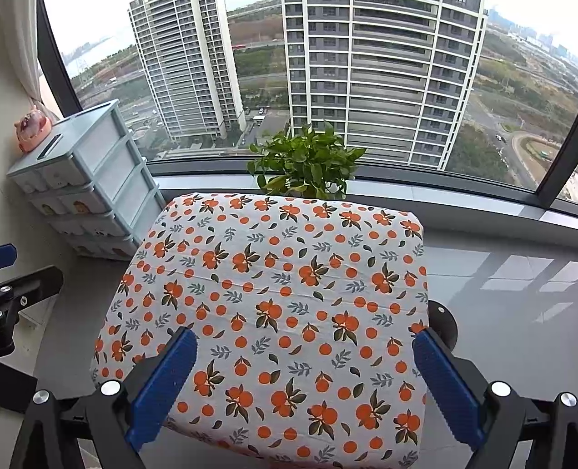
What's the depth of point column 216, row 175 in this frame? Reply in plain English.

It's 56.3 in away.

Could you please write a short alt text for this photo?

Robot arms reach towards a cloth-covered table beside a large window overlooking tall buildings.

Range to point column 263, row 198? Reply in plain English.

26.9 in, roughly.

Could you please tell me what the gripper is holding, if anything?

Nothing that can be seen.

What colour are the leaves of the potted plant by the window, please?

The leaves of the plant are green.

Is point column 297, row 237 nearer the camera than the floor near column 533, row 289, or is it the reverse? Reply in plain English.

It looks like point column 297, row 237 is nearer.

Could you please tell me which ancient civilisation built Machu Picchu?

Machu Picchu was built by the Inca civilisation.

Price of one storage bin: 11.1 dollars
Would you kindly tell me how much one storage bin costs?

One storage bin costs 11.1 dollars.

